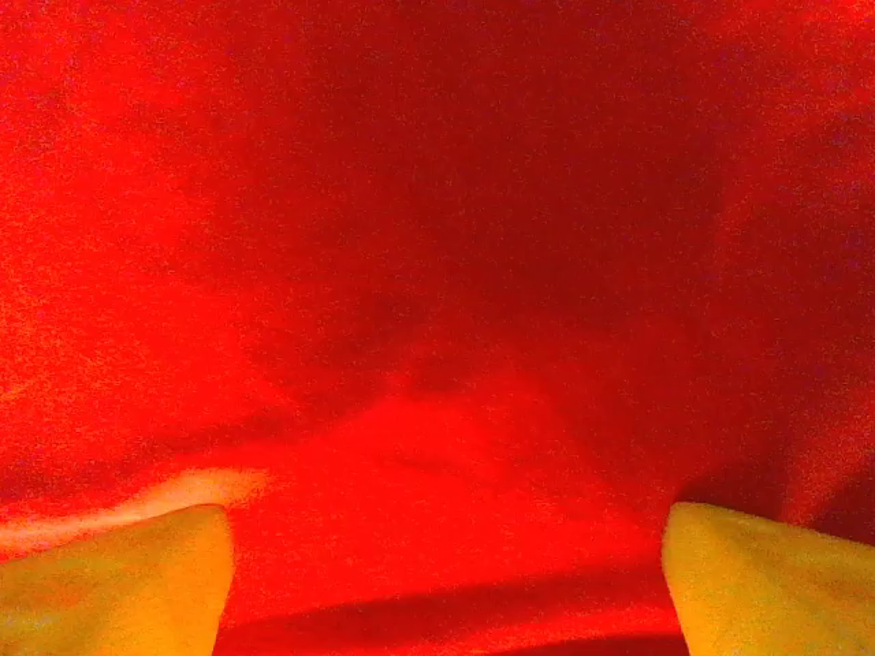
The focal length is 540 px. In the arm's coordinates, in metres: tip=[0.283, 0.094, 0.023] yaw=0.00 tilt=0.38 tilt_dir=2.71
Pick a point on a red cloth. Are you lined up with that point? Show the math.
Red cloth: pixel (506, 274)
Spot straight below the gripper: (469, 490)
Error right in the picture ≈ 0.007 m
Error up in the picture ≈ 0.043 m
Picture right, in the arm's axes = (cos(yaw), sin(yaw)) = (cos(0.00), sin(0.00)) = (1.000, 0.000)
Picture up, in the arm's axes = (-sin(yaw), cos(yaw)) = (0.000, 1.000)
Move = error right × picture right + error up × picture up = 0.007 × (1.000, 0.000) + 0.043 × (0.000, 1.000) = (0.007, 0.043) m
New position = tip + move = (0.283, 0.094) + (0.007, 0.043) = (0.290, 0.137) m
Length of the move = √(0.007² + 0.043²) = 0.044 m
Lined up (within 0.02 m)? 0.044 ≥ 0.02, so no
